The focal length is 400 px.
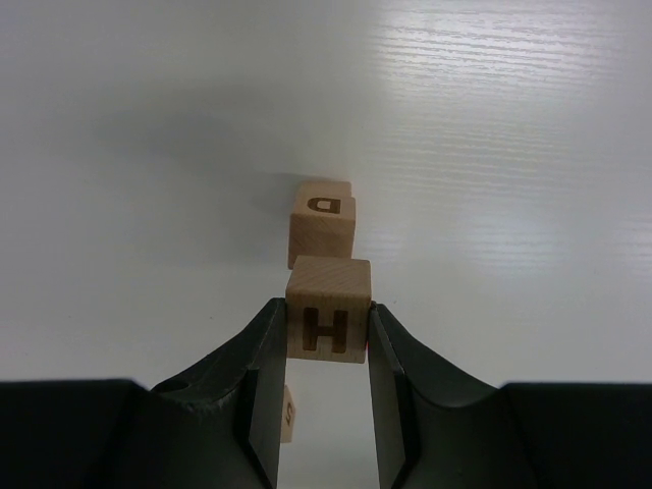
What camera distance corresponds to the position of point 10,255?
26.4 cm

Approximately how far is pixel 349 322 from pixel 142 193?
0.17 metres

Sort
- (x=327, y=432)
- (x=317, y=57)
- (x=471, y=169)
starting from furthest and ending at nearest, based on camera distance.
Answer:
(x=327, y=432) → (x=471, y=169) → (x=317, y=57)

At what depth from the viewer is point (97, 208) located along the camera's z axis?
0.25 metres

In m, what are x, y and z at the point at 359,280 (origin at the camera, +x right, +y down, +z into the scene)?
(0.009, 0.011, 0.138)

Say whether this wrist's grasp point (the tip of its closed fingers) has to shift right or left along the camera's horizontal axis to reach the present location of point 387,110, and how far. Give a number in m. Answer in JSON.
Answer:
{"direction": "right", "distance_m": 0.032}

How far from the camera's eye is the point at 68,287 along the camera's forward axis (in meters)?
0.28

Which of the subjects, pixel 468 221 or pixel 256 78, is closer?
pixel 256 78

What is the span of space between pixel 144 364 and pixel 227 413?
11.98 inches

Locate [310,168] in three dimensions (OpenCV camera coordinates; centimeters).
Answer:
(-1.3, -4.6, 23.0)

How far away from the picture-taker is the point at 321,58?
202 mm

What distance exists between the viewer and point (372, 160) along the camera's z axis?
0.23 meters

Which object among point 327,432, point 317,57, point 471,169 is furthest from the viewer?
point 327,432

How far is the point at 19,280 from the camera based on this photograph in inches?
10.76

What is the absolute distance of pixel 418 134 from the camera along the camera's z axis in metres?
0.22

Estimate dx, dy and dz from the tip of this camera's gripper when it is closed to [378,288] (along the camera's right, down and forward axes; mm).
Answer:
(33, 5, 118)

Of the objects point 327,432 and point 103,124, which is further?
point 327,432

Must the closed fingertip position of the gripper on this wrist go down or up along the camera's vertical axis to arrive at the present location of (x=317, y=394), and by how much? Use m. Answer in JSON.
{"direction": "down", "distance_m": 0.093}

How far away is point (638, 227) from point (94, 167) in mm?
327

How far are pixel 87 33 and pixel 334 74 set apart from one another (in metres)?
0.13

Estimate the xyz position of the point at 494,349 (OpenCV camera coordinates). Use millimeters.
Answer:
(116, 73, 288)

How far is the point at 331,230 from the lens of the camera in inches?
7.23

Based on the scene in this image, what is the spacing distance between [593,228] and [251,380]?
243 millimetres

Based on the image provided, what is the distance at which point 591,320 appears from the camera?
0.27 metres

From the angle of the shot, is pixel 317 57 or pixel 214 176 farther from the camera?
pixel 214 176

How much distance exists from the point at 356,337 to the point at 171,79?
0.17 metres

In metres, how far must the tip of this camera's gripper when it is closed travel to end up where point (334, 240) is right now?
0.04
